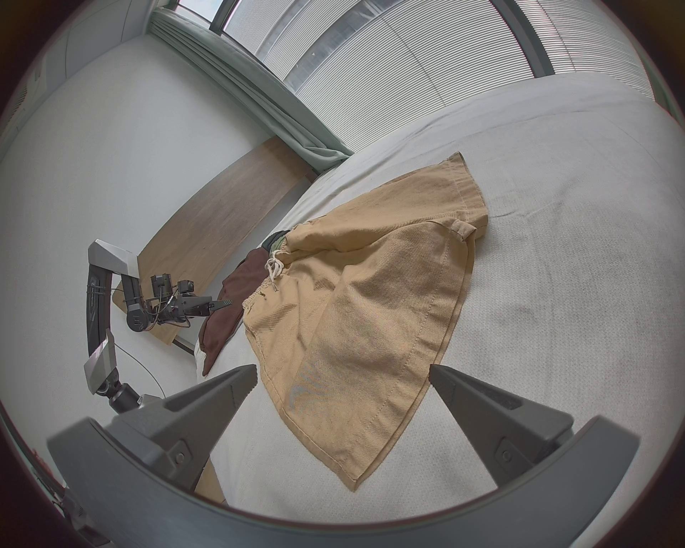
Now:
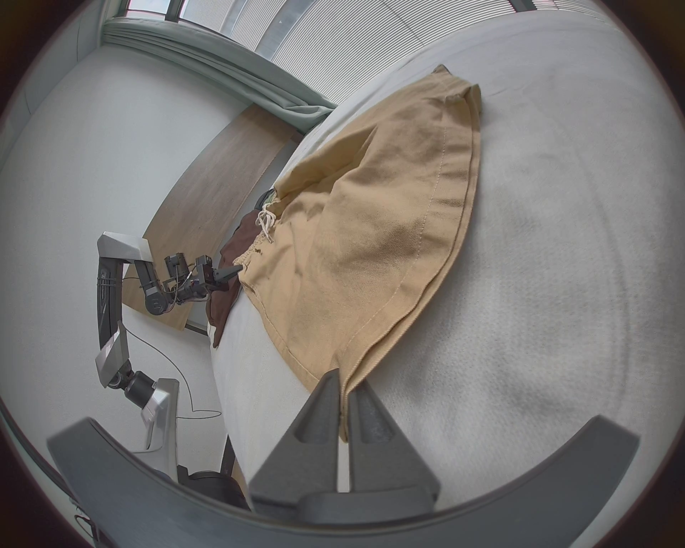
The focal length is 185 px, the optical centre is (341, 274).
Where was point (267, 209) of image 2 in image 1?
[276, 256]
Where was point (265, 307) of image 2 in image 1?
[267, 363]
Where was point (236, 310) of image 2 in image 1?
[232, 345]
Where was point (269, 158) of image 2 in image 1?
[282, 192]
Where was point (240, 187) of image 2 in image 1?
[250, 216]
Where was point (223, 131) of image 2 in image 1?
[243, 157]
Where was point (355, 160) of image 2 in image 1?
[364, 251]
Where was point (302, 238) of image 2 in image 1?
[307, 309]
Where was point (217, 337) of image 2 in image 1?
[207, 366]
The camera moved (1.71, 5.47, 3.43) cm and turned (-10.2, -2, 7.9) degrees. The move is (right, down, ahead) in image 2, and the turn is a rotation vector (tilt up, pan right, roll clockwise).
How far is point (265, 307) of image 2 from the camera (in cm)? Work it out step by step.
In image 1: (267, 363)
Lens distortion: too large to triangulate
Depth ~ 23.9 cm
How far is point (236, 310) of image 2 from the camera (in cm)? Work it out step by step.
In image 1: (232, 345)
Lens distortion: too large to triangulate
Depth ~ 40.0 cm
